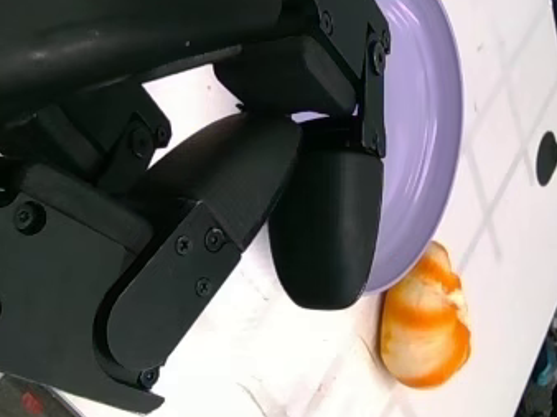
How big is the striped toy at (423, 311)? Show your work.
Actual size ≈ 9.7 cm
Edge pixels: (423, 254), (423, 388)
Size in pixels = 388 - 254 = 134 px
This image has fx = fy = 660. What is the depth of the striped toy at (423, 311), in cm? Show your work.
Distance from the camera = focal length * actual size / size in pixels = 660 * 9.7 / 134 = 47.8 cm
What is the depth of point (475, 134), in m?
0.565
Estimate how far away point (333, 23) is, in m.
0.135
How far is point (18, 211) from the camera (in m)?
0.085
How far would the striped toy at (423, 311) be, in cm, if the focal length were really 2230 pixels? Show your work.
Distance from the camera = focal length * actual size / size in pixels = 2230 * 9.7 / 134 = 161.4 cm
